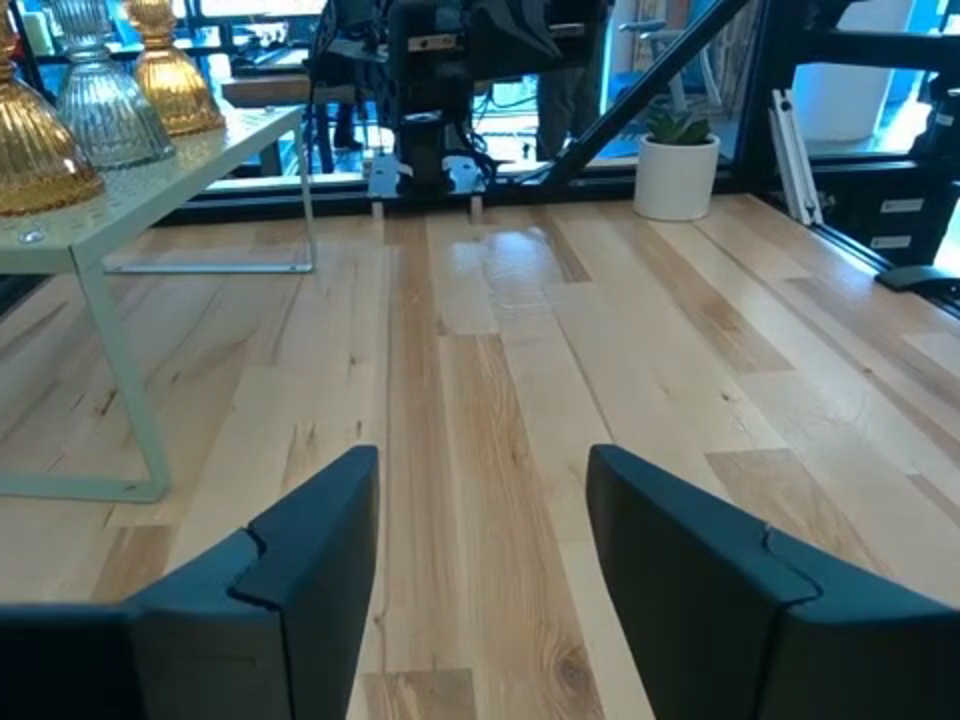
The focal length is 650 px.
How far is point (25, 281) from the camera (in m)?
0.597
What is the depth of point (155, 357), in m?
0.474
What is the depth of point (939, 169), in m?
0.727
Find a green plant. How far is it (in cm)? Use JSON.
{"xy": [679, 129], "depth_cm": 65.5}
